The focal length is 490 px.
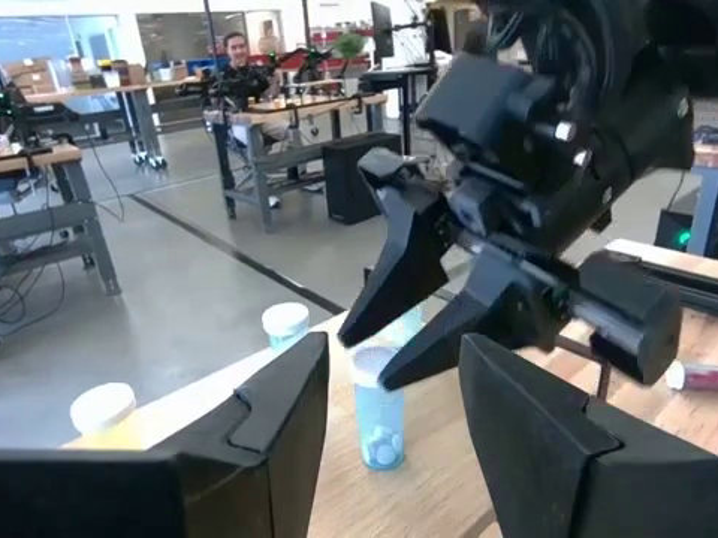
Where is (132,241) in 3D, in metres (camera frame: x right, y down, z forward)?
(-1.642, -0.200, 3.500)

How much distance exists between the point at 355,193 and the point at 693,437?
3119 mm

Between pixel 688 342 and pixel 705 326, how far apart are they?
4.9 centimetres

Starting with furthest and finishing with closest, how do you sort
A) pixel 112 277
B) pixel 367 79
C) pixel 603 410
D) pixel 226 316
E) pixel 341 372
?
pixel 367 79 > pixel 112 277 > pixel 226 316 > pixel 341 372 > pixel 603 410

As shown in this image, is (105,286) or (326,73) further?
(326,73)

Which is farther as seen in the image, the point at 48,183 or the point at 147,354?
the point at 48,183

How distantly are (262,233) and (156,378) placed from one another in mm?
1640

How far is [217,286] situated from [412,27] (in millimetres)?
2866

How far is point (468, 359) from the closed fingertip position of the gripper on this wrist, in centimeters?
1.6

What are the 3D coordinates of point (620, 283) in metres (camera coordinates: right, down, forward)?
(0.110, 0.006, 0.203)

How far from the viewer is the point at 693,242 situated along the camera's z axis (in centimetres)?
150.1

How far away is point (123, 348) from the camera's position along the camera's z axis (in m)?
2.261

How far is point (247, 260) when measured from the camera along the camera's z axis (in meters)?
3.100

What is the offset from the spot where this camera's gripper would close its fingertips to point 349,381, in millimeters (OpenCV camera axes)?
(-17, 56, 216)

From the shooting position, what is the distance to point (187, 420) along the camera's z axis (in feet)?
0.985

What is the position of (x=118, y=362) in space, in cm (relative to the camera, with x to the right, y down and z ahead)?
(-107.8, 42.0, 216.0)

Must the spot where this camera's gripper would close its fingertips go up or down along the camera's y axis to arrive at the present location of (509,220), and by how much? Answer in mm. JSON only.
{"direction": "up", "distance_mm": 43}

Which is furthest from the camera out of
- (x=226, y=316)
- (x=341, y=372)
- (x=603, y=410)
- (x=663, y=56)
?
(x=226, y=316)

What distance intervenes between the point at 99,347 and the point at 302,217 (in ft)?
6.015

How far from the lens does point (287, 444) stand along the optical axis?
65 mm

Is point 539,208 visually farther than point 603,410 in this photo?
Yes

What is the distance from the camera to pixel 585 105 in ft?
0.646

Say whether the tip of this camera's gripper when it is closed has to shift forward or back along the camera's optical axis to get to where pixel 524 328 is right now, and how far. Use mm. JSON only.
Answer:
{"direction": "forward", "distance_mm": 123}

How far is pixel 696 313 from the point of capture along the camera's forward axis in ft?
2.046

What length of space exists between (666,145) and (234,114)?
3.386 meters

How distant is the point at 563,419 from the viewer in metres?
0.068

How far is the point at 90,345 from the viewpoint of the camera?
90.33 inches
